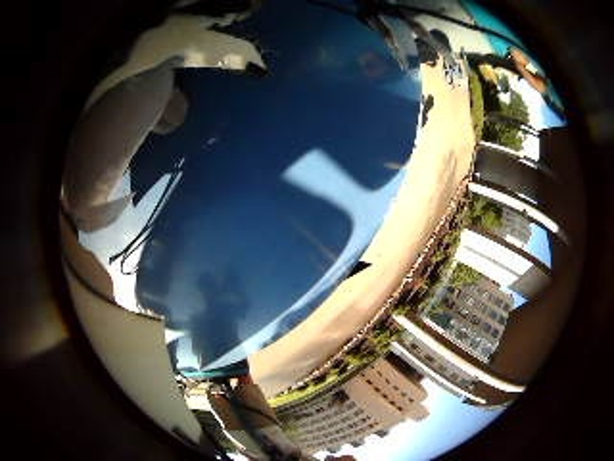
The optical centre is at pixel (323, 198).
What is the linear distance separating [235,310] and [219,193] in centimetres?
12.6

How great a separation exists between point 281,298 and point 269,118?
179 millimetres

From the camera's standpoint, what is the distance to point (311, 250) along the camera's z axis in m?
0.150

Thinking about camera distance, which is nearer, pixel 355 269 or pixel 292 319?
pixel 292 319

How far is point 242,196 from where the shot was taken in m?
0.095

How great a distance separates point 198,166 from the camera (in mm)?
71

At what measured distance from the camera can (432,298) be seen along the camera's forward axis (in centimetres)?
380.7

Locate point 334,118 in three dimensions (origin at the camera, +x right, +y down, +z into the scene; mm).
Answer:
(12, -81, 111)

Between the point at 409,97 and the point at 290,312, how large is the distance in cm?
35.1

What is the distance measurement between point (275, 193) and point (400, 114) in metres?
0.189

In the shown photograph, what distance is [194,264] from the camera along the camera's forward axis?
0.286 ft

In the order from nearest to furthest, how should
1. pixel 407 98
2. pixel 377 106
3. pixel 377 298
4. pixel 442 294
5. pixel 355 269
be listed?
1. pixel 377 106
2. pixel 407 98
3. pixel 355 269
4. pixel 377 298
5. pixel 442 294

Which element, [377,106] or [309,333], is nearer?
[377,106]

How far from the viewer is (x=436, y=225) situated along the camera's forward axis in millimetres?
3527

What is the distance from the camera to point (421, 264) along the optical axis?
3.685 metres

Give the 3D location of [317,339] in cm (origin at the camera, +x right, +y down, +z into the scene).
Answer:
(-6.0, 217.2, 197.2)

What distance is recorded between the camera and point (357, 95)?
11.3cm

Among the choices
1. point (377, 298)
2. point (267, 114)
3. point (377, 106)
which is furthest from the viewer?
point (377, 298)

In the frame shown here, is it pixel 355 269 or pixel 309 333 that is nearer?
pixel 355 269

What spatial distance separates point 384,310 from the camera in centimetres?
334.8

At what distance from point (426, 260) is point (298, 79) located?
538.5cm

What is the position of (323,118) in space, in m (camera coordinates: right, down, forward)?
(0.002, -0.077, 0.106)

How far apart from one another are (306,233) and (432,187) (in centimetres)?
307.3
